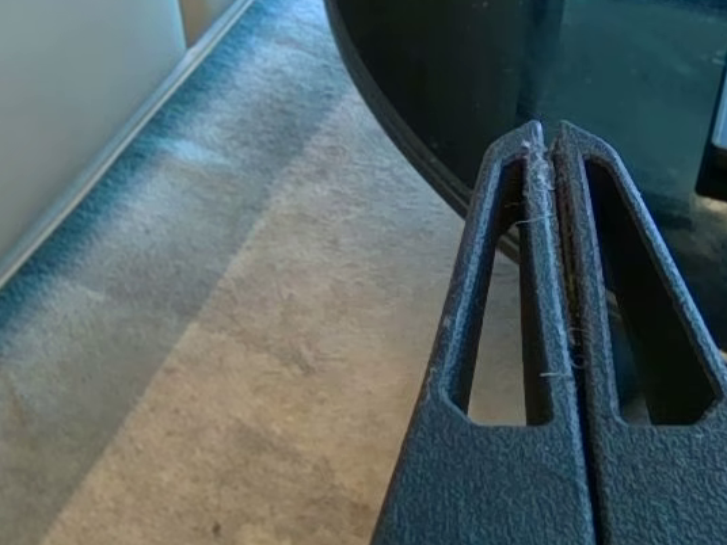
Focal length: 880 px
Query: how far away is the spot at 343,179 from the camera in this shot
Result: 1126 millimetres
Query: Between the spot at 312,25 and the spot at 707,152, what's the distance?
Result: 930 millimetres
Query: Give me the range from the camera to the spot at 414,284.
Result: 1008 millimetres
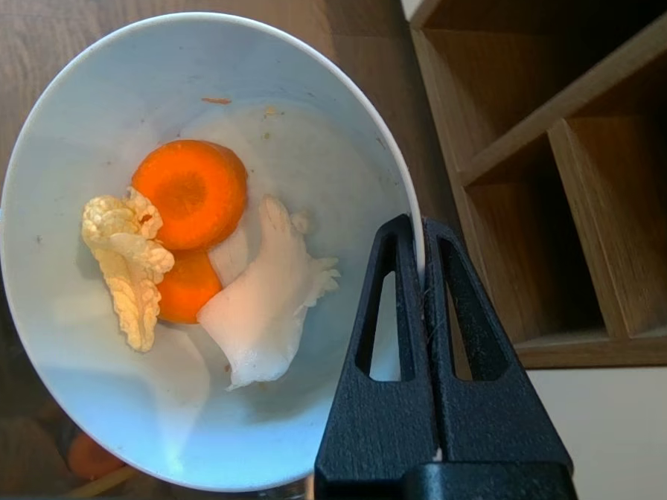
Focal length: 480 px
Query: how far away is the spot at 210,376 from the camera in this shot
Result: 171 millimetres
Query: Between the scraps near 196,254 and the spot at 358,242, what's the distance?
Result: 56 millimetres
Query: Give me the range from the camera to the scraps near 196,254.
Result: 169 millimetres
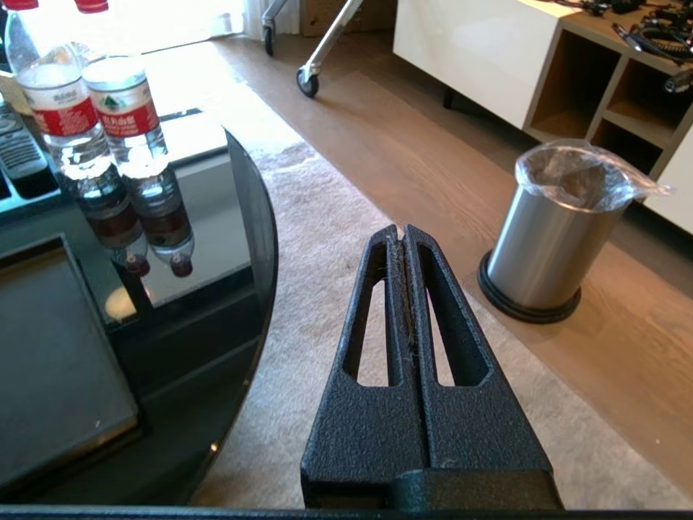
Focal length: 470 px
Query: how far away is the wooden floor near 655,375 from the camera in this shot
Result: 909 millimetres
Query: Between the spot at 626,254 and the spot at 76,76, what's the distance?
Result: 1176 millimetres
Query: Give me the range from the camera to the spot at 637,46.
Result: 970 millimetres
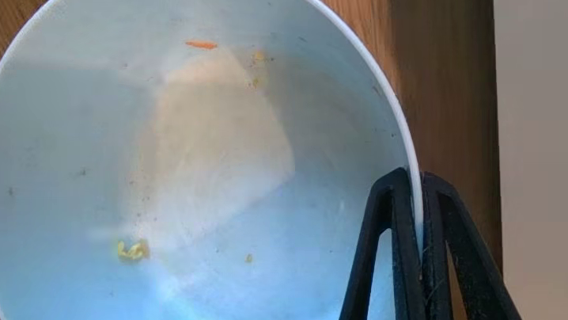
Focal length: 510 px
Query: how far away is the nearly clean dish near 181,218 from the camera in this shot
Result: 185 millimetres
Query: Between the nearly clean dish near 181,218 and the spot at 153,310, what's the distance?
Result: 32 millimetres
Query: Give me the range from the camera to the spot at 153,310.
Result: 173 millimetres
